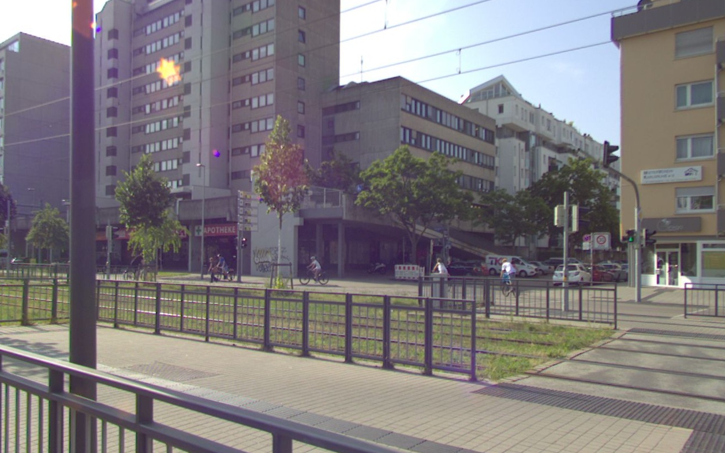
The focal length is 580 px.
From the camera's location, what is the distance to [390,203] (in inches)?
1575

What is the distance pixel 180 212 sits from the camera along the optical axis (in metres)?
52.7

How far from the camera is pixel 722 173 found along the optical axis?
30.8 metres

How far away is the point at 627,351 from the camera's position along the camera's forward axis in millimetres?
10209

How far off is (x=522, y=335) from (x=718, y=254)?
25344mm

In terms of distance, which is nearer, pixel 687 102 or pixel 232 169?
pixel 687 102

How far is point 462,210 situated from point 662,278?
13414 mm

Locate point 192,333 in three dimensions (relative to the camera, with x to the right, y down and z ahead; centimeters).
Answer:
(-346, 212, 1136)

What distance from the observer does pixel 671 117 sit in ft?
110

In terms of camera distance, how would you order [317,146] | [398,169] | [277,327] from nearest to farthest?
[277,327] → [398,169] → [317,146]

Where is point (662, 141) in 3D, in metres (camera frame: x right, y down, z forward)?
(16.33, -4.51, 33.70)

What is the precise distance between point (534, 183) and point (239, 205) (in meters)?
43.3

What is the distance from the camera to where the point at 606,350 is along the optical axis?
10.1 metres

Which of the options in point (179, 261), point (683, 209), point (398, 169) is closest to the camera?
point (683, 209)

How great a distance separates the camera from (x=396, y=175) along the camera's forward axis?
4554 cm

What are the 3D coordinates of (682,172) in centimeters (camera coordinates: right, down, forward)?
(1699, -281, 3299)

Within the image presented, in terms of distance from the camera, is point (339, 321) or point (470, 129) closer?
point (339, 321)

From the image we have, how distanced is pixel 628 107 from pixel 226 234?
3273 cm

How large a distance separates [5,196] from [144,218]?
1633 cm

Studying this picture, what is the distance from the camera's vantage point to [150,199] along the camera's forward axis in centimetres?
2610

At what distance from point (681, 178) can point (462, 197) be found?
15219mm

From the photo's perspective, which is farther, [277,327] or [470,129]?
[470,129]

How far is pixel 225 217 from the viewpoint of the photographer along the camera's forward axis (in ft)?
161
